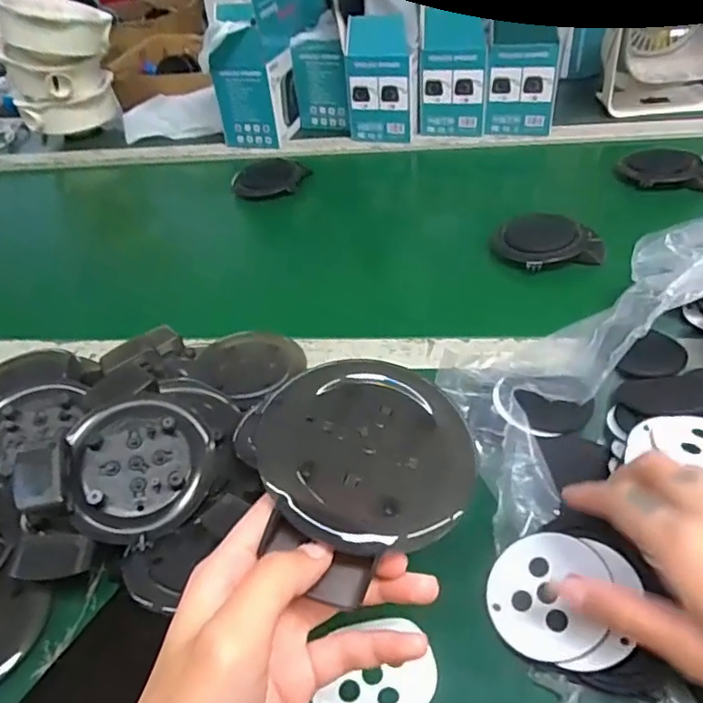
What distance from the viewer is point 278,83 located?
0.78 meters

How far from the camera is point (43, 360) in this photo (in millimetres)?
459

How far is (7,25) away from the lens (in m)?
0.75

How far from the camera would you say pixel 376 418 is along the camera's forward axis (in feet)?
0.83

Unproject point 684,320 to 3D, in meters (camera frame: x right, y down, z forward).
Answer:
(0.272, -0.026, 0.475)

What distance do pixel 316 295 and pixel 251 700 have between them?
77.2 cm

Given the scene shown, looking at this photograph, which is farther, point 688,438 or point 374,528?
point 688,438

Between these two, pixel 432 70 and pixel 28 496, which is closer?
pixel 28 496

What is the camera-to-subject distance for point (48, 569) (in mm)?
308

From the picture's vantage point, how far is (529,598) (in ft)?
0.98

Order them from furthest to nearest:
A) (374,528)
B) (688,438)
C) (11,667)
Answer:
(688,438), (11,667), (374,528)

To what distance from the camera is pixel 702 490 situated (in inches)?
9.49

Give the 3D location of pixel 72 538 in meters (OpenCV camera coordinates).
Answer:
(-0.156, 0.105, 0.325)

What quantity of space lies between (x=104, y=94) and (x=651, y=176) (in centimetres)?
79.3

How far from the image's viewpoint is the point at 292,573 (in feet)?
0.66

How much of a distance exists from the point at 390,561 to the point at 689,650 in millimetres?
116

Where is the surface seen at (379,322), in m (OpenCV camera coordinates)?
(0.046, -0.047, 0.963)

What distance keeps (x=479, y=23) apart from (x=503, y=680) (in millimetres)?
698

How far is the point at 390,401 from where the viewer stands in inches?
10.16

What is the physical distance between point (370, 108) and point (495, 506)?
23.52 inches

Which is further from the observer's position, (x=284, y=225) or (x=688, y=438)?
(x=284, y=225)

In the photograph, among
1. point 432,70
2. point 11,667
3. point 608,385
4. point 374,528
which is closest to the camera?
point 374,528

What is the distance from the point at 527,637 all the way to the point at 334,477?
0.14 m
